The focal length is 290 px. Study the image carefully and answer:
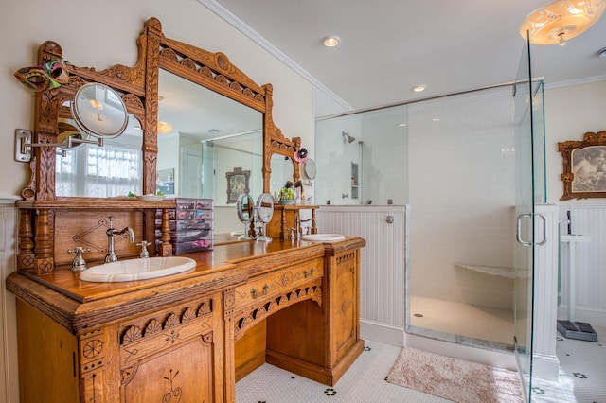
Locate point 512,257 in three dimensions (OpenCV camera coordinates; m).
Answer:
(2.25, 0.60, 3.09)

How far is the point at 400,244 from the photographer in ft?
8.05

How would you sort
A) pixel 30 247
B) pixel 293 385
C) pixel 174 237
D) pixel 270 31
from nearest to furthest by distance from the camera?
pixel 30 247, pixel 174 237, pixel 293 385, pixel 270 31

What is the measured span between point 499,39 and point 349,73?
1.26m

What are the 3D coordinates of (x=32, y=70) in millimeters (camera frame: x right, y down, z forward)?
(-998, -484, 1063)

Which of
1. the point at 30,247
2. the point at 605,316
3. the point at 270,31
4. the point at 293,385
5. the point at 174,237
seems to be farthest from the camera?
the point at 605,316

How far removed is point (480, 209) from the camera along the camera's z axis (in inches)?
129

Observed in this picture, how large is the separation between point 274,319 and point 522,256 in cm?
185

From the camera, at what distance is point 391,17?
6.78 feet

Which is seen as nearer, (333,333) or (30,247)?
(30,247)

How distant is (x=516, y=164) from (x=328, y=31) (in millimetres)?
2221

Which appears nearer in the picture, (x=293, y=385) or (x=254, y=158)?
(x=293, y=385)

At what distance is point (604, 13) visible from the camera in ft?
6.77

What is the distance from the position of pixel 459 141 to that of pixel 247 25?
2680 mm

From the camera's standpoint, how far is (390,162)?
301 centimetres

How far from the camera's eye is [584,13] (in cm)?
153

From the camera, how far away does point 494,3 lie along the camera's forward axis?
6.30 ft

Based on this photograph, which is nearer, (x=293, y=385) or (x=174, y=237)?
(x=174, y=237)

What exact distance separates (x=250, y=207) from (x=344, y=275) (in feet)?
2.78

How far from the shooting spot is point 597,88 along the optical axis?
2.99 metres

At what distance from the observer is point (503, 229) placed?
3.19 m

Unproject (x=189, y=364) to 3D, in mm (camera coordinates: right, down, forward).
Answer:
(-400, 577, 1018)

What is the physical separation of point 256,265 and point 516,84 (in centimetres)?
234
